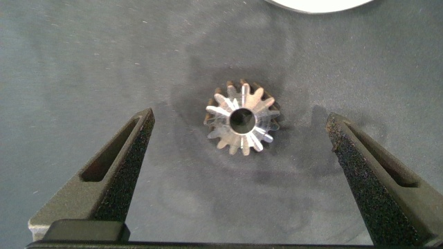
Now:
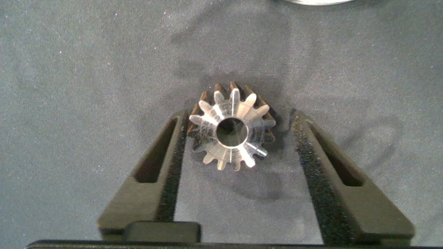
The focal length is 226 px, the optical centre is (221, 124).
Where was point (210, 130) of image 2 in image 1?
[224, 119]
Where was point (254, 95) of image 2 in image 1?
[261, 89]
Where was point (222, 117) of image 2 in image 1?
[233, 108]
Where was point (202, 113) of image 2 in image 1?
[217, 105]
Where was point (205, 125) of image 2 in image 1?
[219, 115]
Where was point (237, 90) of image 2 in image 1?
[246, 84]
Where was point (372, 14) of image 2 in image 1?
[362, 21]
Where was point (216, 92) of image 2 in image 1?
[229, 86]
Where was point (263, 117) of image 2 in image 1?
[269, 108]
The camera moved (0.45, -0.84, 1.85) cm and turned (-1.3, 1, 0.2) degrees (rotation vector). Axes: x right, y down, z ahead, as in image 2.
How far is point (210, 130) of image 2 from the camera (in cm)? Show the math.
Same point in image 1: (224, 119)
Lens distortion: small
Corrected for the turn = (224, 119) rotated by (1.3, -1, -0.2) degrees = (220, 114)
Shift in y = 114 - 130 = -16 px
Pixels from centre = 114 - 124 = -10 px
Depth = (focal length × move down - pixels from centre × move ahead) / shift = (226 × (-0.84) - (-10) × 1.85) / (-16) = (-189.84 - (-18.5)) / (-16) = -171.34 / (-16) = 10.7 cm
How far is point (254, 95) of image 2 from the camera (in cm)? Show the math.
Same point in image 1: (261, 89)
Lens distortion: small
Corrected for the turn = (261, 89) rotated by (1.3, -1, -0.2) degrees = (257, 84)
Shift in y = 84 - 95 = -11 px
Pixels from centre = 84 - 124 = -40 px
Depth = (focal length × move down - pixels from centre × move ahead) / shift = (226 × (-0.84) - (-40) × 1.85) / (-11) = (-189.84 - (-74)) / (-11) = -115.84 / (-11) = 10.5 cm
